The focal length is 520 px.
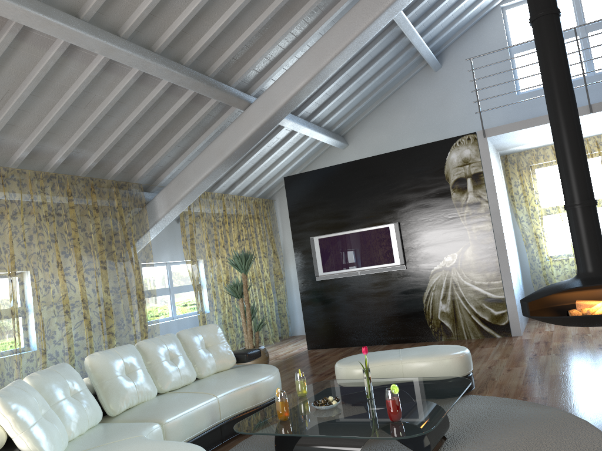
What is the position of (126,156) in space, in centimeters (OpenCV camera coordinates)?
(-210, -83, 629)

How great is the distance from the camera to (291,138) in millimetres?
8222

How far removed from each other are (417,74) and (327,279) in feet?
12.6

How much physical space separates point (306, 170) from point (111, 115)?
4.57 metres

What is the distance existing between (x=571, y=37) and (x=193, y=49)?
578 centimetres

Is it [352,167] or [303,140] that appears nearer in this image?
[352,167]

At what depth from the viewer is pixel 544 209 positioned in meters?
12.2

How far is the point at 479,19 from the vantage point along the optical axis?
8239 millimetres

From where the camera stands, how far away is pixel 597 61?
301 inches

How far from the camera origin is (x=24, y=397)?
2.57 meters

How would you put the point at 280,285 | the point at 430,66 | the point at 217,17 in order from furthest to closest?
1. the point at 280,285
2. the point at 430,66
3. the point at 217,17

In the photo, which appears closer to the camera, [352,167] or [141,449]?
[141,449]

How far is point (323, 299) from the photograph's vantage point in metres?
7.57

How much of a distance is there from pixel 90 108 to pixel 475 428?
4.53 metres

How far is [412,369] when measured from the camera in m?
4.09

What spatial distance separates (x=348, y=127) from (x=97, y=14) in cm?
541

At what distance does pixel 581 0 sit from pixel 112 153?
705cm

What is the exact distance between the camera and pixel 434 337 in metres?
6.85

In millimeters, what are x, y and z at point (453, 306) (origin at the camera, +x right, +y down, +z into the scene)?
(1973, 1053, 6744)

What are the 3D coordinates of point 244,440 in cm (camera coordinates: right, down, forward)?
(-40, 153, 370)

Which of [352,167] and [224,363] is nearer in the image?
[224,363]

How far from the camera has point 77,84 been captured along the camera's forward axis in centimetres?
485

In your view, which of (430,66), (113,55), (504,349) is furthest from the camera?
(430,66)
